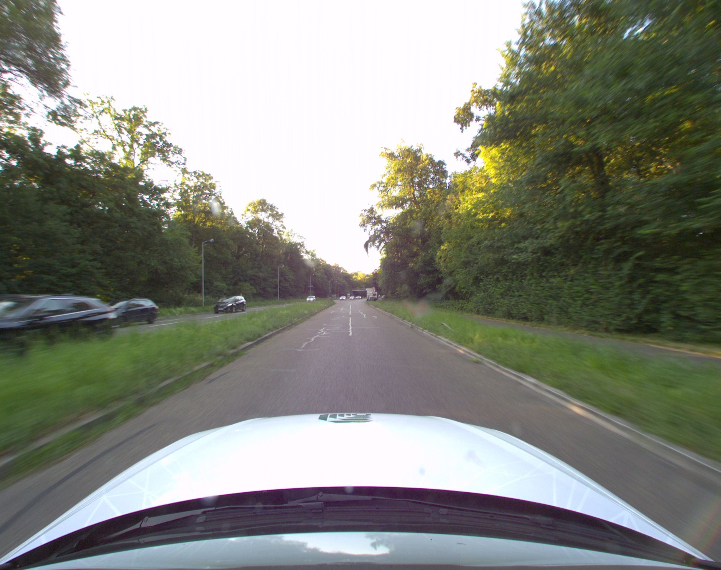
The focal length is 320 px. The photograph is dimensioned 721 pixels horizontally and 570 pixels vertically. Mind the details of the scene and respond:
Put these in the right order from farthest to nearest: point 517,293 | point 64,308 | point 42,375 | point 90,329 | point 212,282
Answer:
1. point 212,282
2. point 517,293
3. point 64,308
4. point 90,329
5. point 42,375

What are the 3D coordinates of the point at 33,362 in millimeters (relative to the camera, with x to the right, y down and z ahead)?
(-5523, 1287, 5002)

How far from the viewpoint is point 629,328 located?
10499 millimetres

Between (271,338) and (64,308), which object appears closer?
(64,308)

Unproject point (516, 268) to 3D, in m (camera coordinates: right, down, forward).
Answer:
(7.57, -0.78, 16.27)

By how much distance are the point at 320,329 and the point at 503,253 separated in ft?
31.9

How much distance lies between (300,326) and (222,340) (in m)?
7.13

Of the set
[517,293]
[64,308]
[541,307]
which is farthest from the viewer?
[517,293]

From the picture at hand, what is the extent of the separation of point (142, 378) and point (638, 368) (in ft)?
25.3

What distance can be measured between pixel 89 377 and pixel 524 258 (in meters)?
14.9

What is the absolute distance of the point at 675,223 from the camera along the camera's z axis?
26.1 ft

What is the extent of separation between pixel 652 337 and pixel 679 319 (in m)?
0.83

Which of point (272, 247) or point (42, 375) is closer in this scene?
point (42, 375)

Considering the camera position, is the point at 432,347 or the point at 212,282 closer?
the point at 432,347

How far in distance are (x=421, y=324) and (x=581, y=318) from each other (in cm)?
559

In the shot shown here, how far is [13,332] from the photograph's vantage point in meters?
4.96

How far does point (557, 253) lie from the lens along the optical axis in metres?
13.4

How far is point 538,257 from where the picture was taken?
1426 centimetres

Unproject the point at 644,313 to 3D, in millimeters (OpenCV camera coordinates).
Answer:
(8383, 833, 10066)

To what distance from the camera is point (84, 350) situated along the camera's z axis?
5447 millimetres

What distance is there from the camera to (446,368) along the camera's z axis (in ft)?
22.2

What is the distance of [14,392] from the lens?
11.2ft

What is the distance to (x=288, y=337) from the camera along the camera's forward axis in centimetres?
1148
